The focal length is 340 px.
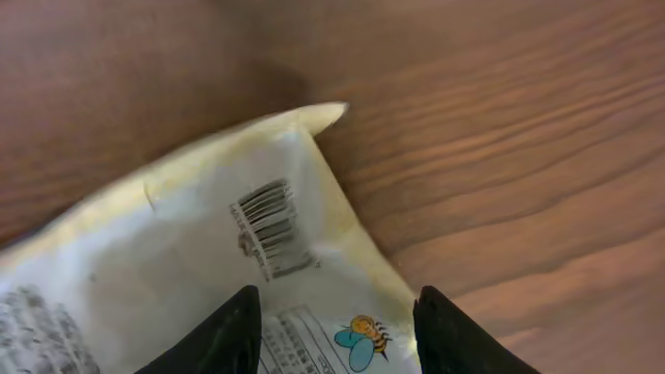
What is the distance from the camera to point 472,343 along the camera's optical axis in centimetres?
6.6

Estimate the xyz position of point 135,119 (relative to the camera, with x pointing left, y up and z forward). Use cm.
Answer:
(7.8, 2.6, 13.1)

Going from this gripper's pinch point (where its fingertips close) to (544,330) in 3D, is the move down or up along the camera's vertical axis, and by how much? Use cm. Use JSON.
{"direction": "down", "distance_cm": 2.7}

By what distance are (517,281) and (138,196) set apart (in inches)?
6.17

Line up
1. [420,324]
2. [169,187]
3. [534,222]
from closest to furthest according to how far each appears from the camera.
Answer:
[420,324]
[169,187]
[534,222]

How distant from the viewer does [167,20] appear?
0.140 m

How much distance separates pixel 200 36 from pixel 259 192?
0.073 metres

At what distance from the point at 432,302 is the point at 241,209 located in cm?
7.5

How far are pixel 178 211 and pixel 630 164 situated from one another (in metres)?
0.210

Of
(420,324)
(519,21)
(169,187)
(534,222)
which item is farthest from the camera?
(519,21)

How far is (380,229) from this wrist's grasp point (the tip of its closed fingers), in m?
0.051

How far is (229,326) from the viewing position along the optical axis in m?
0.073

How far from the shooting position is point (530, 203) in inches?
6.01

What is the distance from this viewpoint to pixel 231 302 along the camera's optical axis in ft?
0.269

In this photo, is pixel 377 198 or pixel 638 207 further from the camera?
pixel 638 207

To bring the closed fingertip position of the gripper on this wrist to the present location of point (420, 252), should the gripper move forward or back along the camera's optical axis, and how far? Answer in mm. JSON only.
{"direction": "forward", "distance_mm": 44}

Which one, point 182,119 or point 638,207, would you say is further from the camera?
point 638,207

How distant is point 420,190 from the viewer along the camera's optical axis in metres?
0.145

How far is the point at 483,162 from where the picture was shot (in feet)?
0.500

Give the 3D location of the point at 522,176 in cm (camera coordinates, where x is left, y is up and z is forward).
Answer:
(-8.6, 0.5, 15.5)

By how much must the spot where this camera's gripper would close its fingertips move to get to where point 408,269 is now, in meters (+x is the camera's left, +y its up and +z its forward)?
(-0.031, 0.000, 0.042)

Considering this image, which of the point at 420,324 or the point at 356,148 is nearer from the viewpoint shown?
the point at 420,324

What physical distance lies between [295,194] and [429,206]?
58 millimetres

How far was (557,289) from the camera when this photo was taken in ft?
0.481

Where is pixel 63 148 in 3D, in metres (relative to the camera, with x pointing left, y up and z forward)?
(0.101, 0.015, 0.124)

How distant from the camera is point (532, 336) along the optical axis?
14.1cm

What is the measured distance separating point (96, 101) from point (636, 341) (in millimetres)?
249
